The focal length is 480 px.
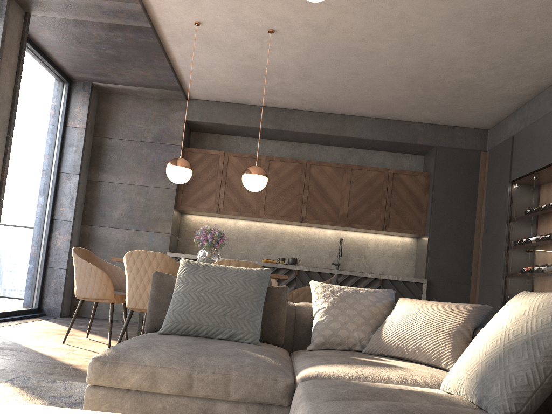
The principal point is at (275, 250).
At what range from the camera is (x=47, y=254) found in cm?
594

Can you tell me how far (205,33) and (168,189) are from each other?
88.4 inches

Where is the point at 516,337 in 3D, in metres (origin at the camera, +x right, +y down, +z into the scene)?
(0.72, 0.26, 1.43)

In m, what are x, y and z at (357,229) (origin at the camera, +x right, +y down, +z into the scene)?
(1.12, -0.29, 6.54)

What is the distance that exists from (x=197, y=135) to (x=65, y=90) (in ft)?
5.88

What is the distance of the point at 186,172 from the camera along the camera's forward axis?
4.31 m

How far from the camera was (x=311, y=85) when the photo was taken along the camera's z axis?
18.4 feet

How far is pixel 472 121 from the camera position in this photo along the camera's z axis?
6.18m

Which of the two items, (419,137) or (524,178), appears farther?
(419,137)

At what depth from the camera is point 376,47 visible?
15.0 ft

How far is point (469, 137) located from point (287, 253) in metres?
2.93

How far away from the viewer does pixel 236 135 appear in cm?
686

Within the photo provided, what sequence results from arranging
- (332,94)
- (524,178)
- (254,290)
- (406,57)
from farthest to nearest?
(332,94) → (524,178) → (406,57) → (254,290)

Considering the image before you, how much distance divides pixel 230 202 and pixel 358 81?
7.47ft

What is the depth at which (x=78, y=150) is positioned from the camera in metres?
6.03

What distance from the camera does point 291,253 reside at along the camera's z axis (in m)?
6.77

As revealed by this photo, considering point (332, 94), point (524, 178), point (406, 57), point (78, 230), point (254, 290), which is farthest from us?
point (78, 230)

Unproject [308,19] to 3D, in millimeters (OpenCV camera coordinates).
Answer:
(290, -2056, 4229)

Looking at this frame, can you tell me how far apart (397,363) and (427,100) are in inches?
171

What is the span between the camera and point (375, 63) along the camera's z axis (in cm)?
492

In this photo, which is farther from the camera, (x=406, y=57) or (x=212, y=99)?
(x=212, y=99)

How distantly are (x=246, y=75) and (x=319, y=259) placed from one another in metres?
2.67

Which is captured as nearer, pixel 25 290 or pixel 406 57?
pixel 406 57
